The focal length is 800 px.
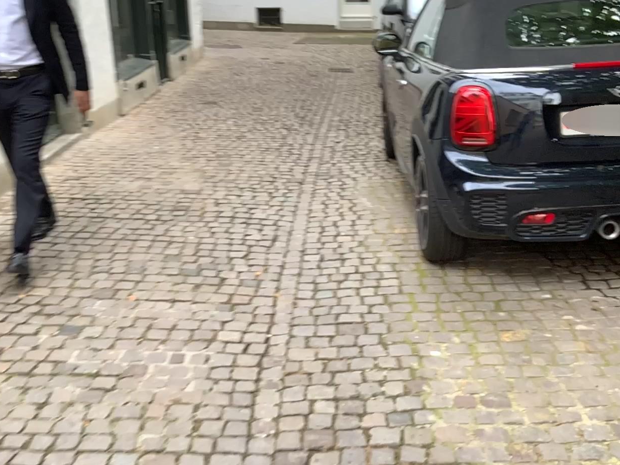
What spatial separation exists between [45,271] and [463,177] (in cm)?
204

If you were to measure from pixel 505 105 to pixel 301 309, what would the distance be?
4.18ft

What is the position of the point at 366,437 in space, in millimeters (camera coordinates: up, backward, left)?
(-647, -2573, -177)

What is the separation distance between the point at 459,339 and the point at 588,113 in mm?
1202

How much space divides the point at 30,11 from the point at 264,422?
2.41 m

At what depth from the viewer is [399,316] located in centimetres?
338

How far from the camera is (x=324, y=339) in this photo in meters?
3.23

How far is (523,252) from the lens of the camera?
3.89 meters

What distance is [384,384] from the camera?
113 inches

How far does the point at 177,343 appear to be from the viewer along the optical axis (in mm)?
3223

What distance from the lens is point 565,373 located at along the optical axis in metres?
2.87

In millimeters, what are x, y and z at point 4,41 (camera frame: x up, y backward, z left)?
(927, -3874, 1488)

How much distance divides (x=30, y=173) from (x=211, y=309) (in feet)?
4.37

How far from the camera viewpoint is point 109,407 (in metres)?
2.79

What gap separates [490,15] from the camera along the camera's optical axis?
3.72m

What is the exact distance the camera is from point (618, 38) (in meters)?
3.57

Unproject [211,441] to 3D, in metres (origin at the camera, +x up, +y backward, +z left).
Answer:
(-0.66, -2.60, 0.31)
